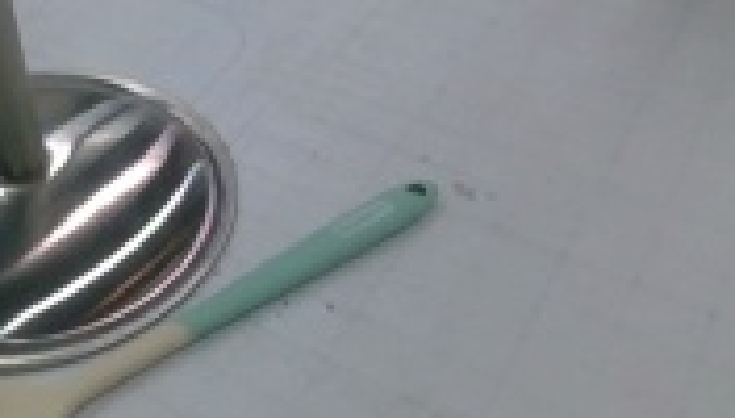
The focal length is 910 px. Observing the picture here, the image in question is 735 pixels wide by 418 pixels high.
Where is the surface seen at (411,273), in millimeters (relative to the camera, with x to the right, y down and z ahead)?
(13, 21, 303)

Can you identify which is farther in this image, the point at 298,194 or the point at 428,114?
the point at 428,114

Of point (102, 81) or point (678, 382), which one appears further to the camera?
point (102, 81)

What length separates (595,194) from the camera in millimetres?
338

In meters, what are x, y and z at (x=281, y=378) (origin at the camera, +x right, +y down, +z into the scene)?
(-0.026, 0.050, 0.269)

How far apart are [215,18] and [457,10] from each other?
0.357ft

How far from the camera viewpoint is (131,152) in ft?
1.06

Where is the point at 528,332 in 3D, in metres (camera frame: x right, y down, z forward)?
(0.048, 0.038, 0.291)

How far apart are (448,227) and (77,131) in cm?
13.9

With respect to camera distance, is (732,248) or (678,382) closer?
(678,382)

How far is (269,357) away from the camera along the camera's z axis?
0.897 ft

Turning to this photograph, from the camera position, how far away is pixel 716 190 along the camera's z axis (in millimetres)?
346

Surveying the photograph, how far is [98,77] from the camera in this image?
357 mm

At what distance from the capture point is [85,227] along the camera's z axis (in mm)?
292

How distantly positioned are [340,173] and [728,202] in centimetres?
13.7

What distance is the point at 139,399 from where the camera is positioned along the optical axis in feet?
0.85

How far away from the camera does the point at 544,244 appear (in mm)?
319

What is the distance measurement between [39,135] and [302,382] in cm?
11.9

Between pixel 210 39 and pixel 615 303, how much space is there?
0.20m

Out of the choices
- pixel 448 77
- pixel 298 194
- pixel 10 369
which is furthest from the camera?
pixel 448 77

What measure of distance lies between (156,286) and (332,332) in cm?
5.7

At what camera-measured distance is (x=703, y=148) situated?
1.187 feet

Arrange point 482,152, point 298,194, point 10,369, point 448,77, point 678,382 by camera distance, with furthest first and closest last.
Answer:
1. point 448,77
2. point 482,152
3. point 298,194
4. point 678,382
5. point 10,369
